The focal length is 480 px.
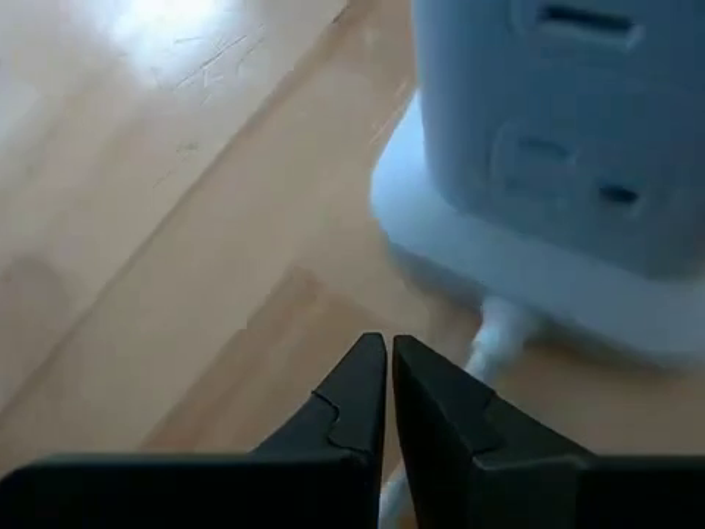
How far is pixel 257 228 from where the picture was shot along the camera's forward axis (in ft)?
0.506

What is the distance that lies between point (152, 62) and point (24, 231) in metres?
0.084

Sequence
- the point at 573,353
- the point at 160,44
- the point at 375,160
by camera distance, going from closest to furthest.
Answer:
the point at 573,353 → the point at 375,160 → the point at 160,44

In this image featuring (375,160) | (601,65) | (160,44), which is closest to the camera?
(601,65)

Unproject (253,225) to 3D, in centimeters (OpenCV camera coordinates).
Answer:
(-3.2, -1.3, 15.5)

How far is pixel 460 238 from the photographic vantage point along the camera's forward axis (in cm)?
12.0

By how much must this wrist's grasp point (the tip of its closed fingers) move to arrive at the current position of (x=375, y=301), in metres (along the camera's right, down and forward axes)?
(-0.002, -0.009, 0.027)

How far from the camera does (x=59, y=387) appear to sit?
151 millimetres

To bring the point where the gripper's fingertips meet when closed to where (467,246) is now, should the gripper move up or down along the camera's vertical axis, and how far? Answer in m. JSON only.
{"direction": "up", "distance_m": 0.025}

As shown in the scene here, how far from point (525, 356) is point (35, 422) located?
0.150 m

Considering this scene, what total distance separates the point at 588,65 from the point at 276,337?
105 millimetres

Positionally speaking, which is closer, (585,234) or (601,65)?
(601,65)

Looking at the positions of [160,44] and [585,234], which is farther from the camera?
[160,44]

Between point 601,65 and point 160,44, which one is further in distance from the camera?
point 160,44

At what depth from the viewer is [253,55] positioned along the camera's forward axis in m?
0.181

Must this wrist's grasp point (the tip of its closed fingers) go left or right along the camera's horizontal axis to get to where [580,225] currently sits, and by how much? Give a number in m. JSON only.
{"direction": "right", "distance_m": 0.039}

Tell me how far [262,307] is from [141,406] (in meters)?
0.047

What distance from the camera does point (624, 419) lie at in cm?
11.1

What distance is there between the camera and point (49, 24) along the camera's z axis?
0.220 metres

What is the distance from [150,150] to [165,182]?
17 mm

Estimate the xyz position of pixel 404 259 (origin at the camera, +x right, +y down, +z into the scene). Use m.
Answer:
(0.015, -0.001, 0.135)

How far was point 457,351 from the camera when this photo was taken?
0.414 feet

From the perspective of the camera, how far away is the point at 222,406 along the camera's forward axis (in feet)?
0.448

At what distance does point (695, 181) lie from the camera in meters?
0.075

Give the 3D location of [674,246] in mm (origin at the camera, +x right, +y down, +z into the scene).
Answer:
(62, -3, 92)

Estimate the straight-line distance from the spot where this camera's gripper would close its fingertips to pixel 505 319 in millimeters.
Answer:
30

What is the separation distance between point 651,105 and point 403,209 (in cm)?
6.8
